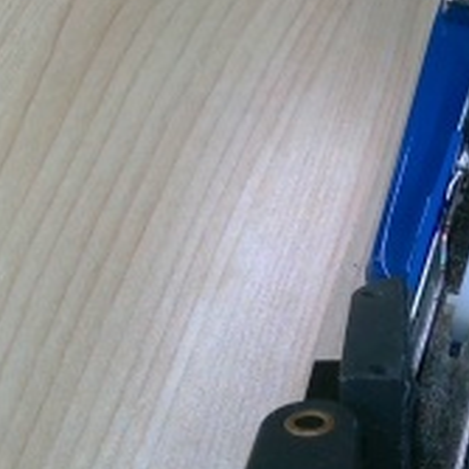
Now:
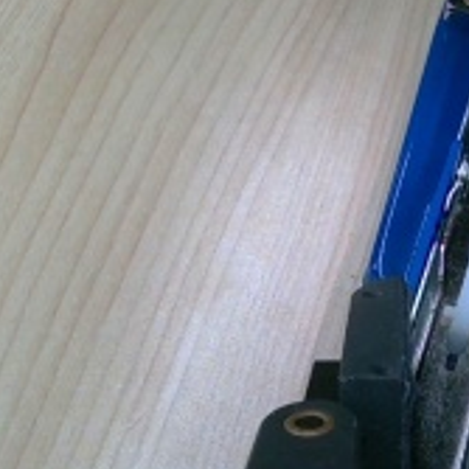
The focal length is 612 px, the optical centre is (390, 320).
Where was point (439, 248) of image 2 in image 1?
[441, 237]
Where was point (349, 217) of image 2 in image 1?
[353, 207]
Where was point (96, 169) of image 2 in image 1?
[102, 160]
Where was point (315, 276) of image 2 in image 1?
[319, 265]
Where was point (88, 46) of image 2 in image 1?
[94, 38]
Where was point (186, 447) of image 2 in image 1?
[191, 433]
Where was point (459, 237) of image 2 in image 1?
[460, 226]
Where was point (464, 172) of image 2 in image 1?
[465, 162]
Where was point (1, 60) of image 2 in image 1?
[8, 52]
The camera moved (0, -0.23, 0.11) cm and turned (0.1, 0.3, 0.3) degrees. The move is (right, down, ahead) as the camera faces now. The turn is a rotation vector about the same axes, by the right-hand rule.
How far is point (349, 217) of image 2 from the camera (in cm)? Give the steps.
Same point in image 1: (353, 207)
Lens distortion: small
With the camera's turn undone = (353, 207) rotated by (-0.1, -0.3, -0.3) degrees = (349, 208)
Disparity in y = 208 - 217 = -9 px, too small to triangulate
Depth ≈ 16.0 cm
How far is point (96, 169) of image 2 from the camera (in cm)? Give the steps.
Same point in image 1: (102, 160)
Lens distortion: small
With the camera's turn undone = (102, 160) rotated by (-0.1, -0.3, -0.3) degrees = (97, 162)
Disparity in y = 162 - 169 = -7 px, too small to triangulate
Depth ≈ 16.2 cm
